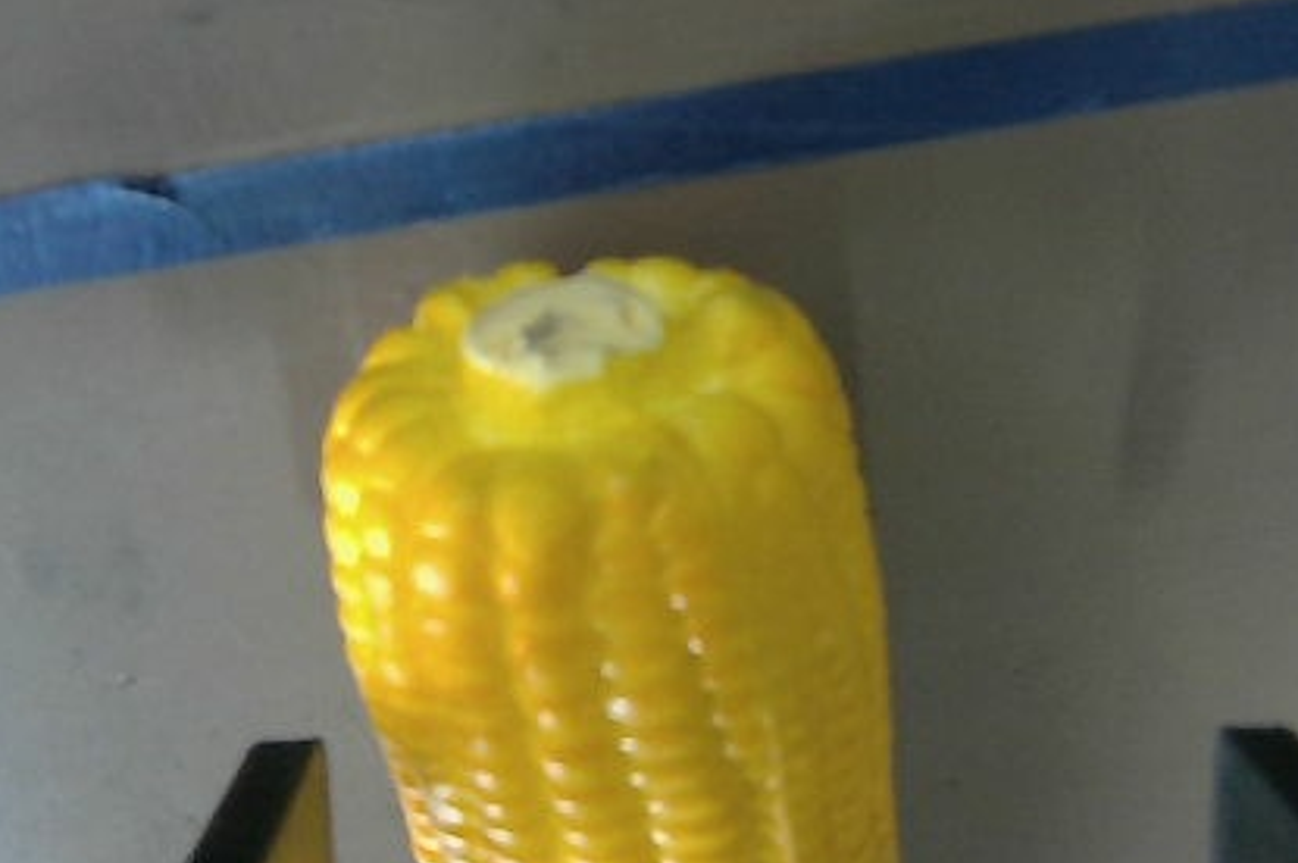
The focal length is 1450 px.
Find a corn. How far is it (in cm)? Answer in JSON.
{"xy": [608, 580], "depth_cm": 11.9}
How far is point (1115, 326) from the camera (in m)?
0.166
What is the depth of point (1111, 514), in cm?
18.0
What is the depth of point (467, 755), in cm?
12.5
